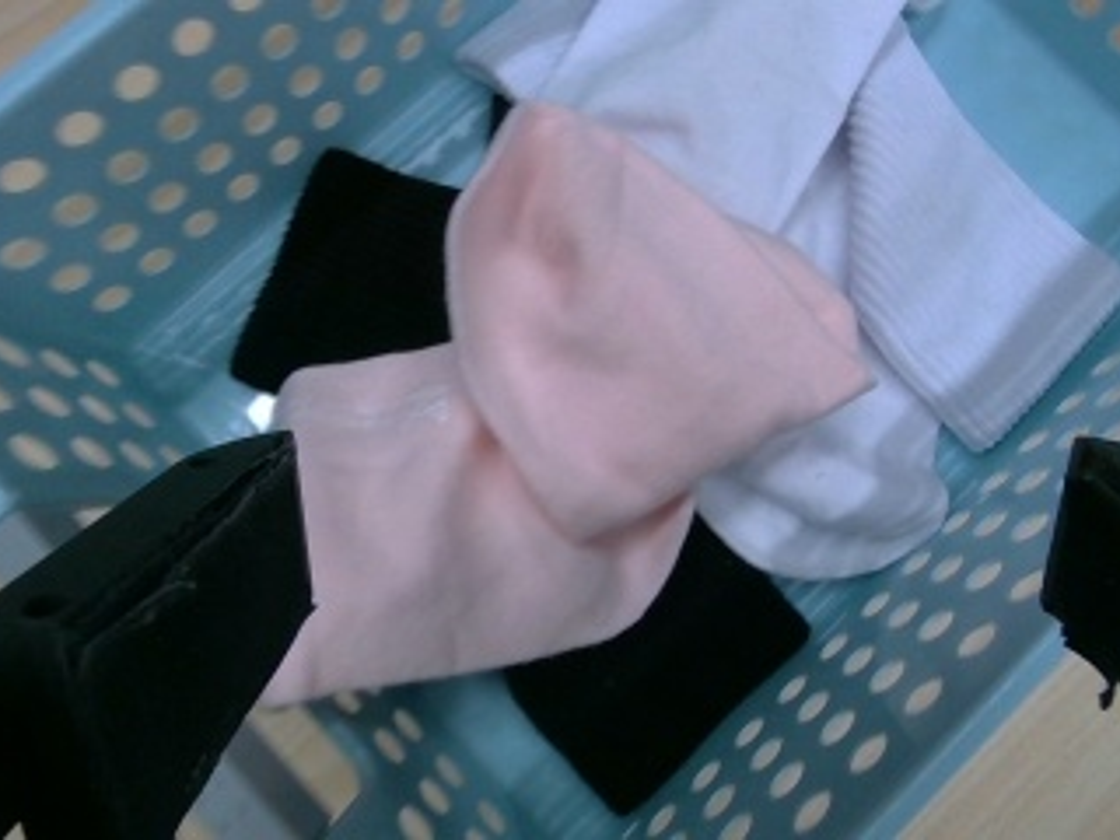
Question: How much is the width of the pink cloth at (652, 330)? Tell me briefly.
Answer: Close to 7.1 cm.

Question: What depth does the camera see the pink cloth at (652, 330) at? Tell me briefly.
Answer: Around 16.6 cm.

